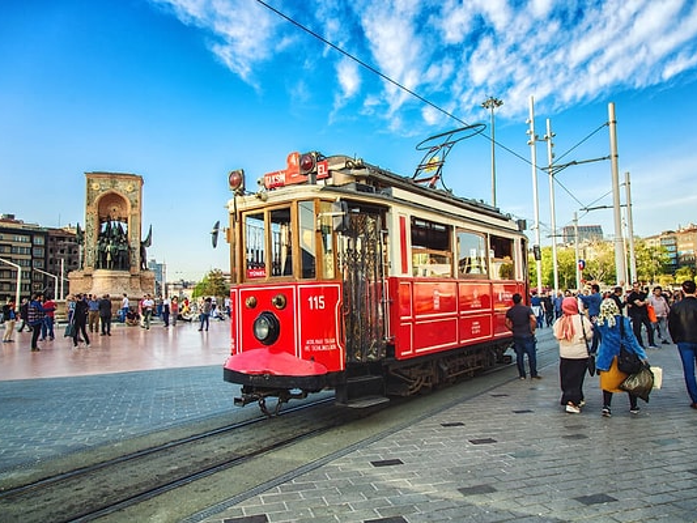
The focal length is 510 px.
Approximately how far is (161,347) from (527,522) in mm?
15997

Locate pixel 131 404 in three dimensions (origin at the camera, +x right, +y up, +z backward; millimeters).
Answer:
(-3547, -2341, -8315)

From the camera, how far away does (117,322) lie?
29.9 m

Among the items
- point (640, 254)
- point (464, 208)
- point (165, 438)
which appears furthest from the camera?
point (640, 254)

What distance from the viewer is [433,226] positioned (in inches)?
337

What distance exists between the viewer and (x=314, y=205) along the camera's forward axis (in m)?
6.77

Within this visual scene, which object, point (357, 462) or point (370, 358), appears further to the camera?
point (370, 358)

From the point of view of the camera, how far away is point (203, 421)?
7.19 meters

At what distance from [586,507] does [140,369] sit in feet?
35.6

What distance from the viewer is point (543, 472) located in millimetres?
4663

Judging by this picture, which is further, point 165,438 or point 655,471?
point 165,438

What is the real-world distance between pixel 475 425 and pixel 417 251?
2.78 meters

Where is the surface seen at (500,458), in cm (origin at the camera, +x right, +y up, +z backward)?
(155, -200, -514)

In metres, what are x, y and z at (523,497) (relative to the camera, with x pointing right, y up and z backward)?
(1.42, -1.91, -4.09)

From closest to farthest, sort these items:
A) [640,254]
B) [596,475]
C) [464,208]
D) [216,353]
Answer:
[596,475]
[464,208]
[216,353]
[640,254]

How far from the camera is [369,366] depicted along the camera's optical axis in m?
7.17

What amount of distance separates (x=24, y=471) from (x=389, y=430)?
402cm

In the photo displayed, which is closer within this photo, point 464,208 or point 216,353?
point 464,208

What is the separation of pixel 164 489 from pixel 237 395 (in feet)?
14.8

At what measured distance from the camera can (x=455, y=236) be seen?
9154 mm

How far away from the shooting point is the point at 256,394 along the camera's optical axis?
6.64 m

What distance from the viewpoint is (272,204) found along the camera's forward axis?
7.08 meters

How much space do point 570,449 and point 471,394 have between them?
336 cm
